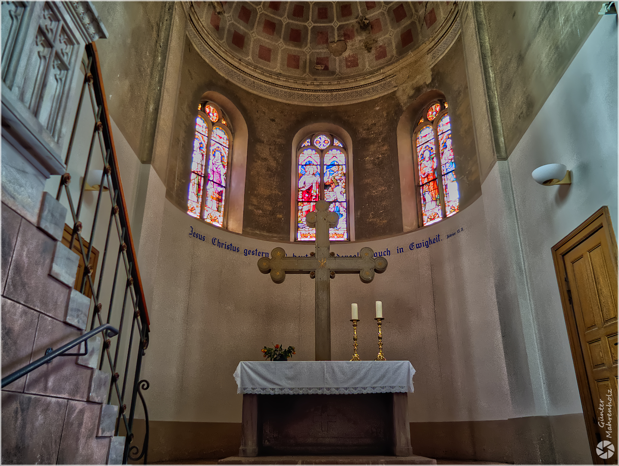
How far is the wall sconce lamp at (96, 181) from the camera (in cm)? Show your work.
Edge pixels: (84, 188), (108, 188)
Physical span ≈ 27.5 cm
Span in pixels = 108 - 84 = 24 px
Focal length ≈ 460 px
Distance = focal length · physical span / span in pixels = 460 · 27.5 / 24 = 527.1 cm
